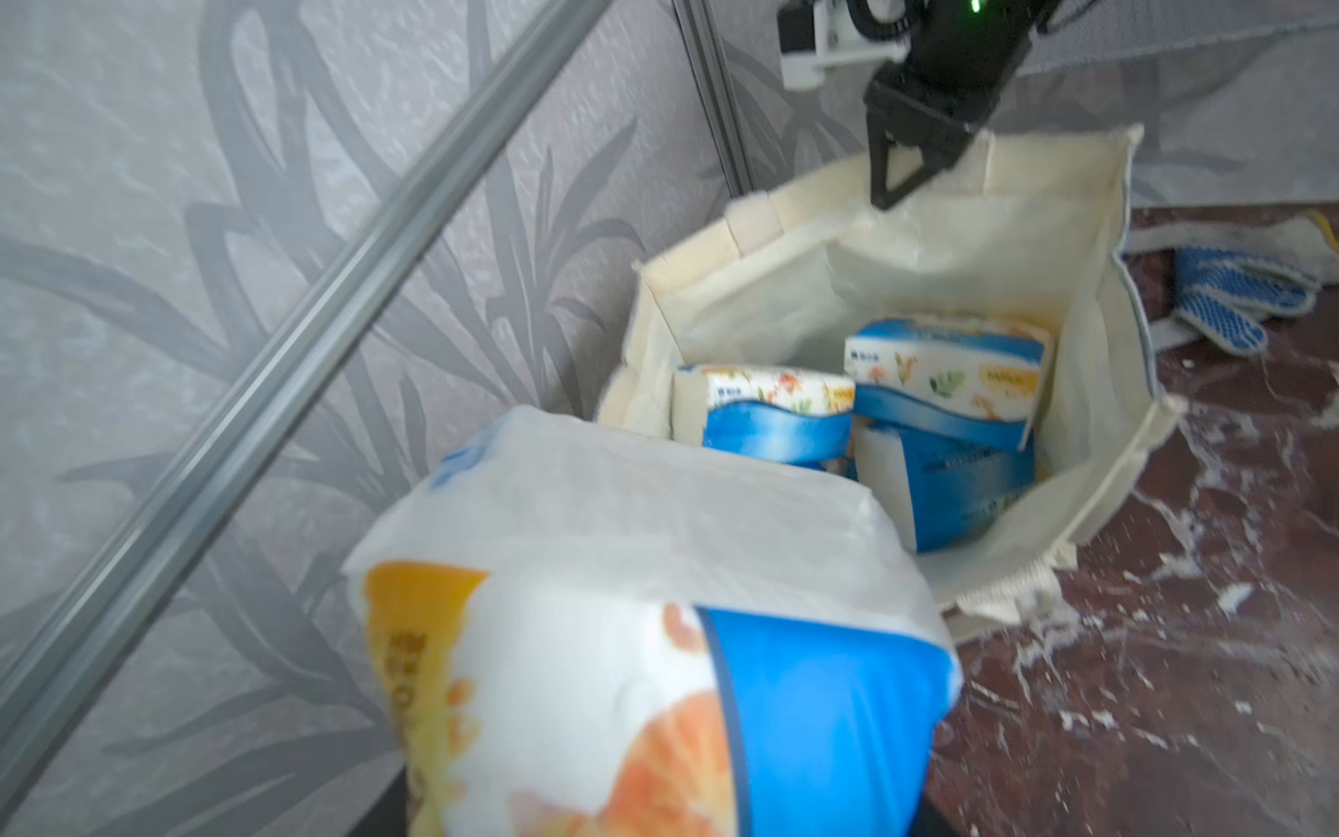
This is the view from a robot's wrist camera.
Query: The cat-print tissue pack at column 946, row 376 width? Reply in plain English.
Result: Maybe 87 millimeters.
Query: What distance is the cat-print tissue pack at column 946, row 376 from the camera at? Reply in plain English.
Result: Close to 355 millimeters.
